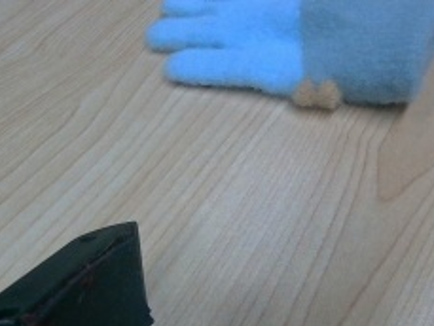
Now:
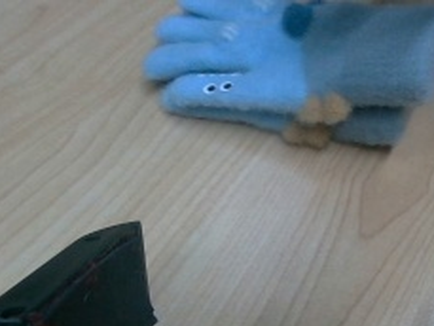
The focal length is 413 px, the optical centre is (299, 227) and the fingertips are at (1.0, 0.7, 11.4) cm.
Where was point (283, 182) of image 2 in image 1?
[296, 147]
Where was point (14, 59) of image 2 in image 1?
[13, 38]
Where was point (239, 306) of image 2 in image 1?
[255, 274]
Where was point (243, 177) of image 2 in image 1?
[254, 143]
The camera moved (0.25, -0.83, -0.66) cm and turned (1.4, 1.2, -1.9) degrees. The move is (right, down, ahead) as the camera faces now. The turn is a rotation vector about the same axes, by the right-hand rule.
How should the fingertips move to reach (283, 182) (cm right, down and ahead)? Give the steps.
In image 1: (296, 147)
Lens distortion: small
Corrected for the turn = (296, 147) rotated by (-1.4, -1.2, 1.9) degrees = (290, 157)
Shift in y = 157 − 182 = -25 px
Pixels from centre = 157 − 227 = -70 px
Depth = (focal length × move down − pixels from centre × move ahead) / shift = (413 × (-0.83) − (-70) × (-0.66)) / (-25) = (-342.79 − 46.2) / (-25) = -388.99 / (-25) = 15.6 cm
Right of the camera = (x − centre x) × depth / focal length = (283 − 299) × 15.6 / 413 = -0.6 cm
Down from the camera = (y − centre y) × depth / focal length = (182 − 227) × 15.6 / 413 = -1.7 cm
Offset = (right, down, depth) − fingertips = (-0.6, -1.7, 15.6) − (1.0, 0.7, 11.4) = (-1.6, -2.4, 4.2) cm
Would closing now pinch that exact spot? no
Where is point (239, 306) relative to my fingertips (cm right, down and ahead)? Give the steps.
In image 1: (255, 274)
Lens distortion: small
Corrected for the turn = (255, 274) rotated by (-1.4, -1.2, 1.9) degrees = (244, 283)
Shift in y = 283 − 306 = -23 px
Pixels from centre = 283 − 227 = 56 px
Depth = (focal length × move down − pixels from centre × move ahead) / shift = (413 × (-0.83) − 56 × (-0.66)) / (-23) = (-342.79 − (-36.96)) / (-23) = -305.83 / (-23) = 13.3 cm
Right of the camera = (x − centre x) × depth / focal length = (239 − 299) × 13.3 / 413 = -1.9 cm
Down from the camera = (y − centre y) × depth / focal length = (306 − 227) × 13.3 / 413 = 2.5 cm
Offset = (right, down, depth) − fingertips = (-1.9, 2.5, 13.3) − (1.0, 0.7, 11.4) = (-2.9, 1.8, 1.9) cm
Would closing now pinch that exact spot? no
